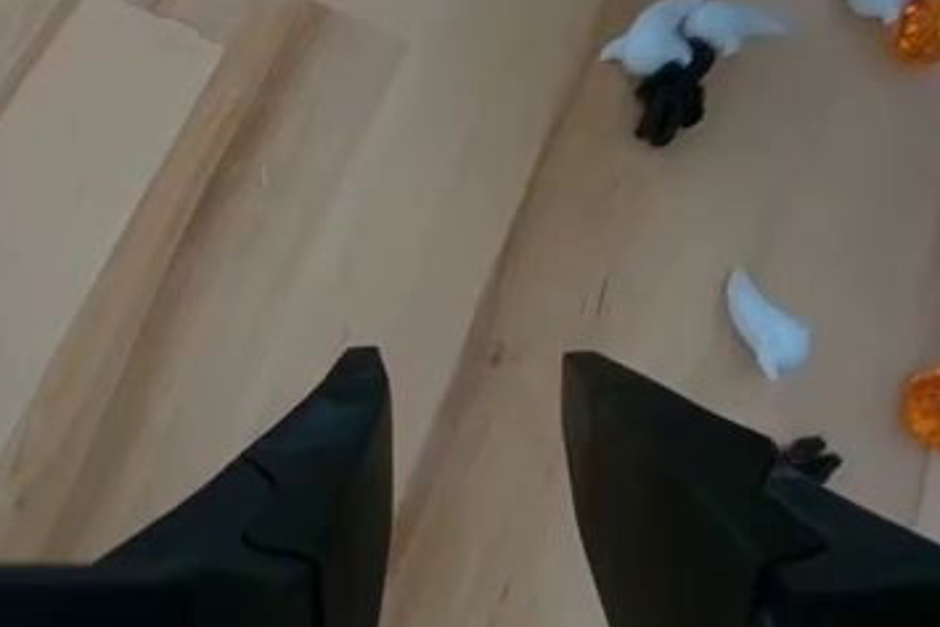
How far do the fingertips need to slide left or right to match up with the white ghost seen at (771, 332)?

That's 88 mm to the right.

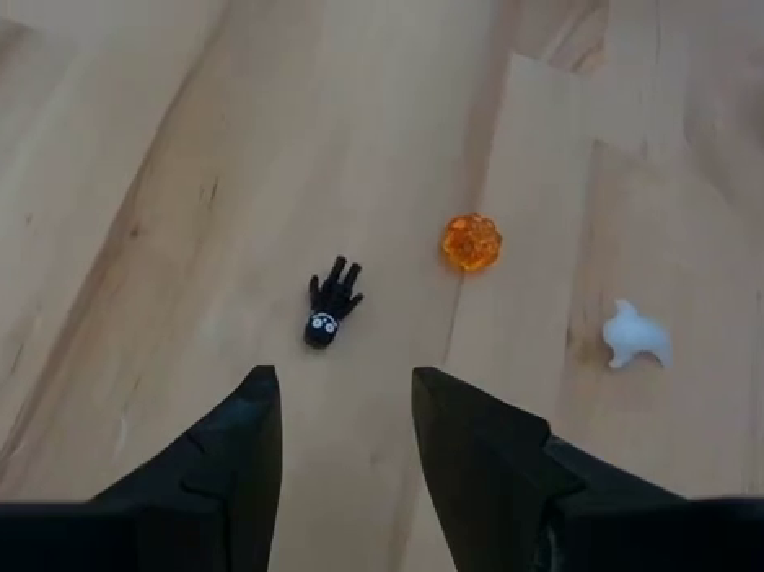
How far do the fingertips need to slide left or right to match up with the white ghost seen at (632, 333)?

That's 120 mm to the right.

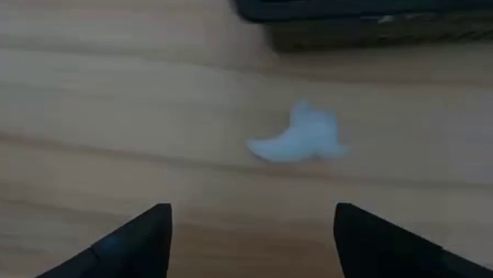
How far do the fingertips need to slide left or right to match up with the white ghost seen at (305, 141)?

That's 22 mm to the right.

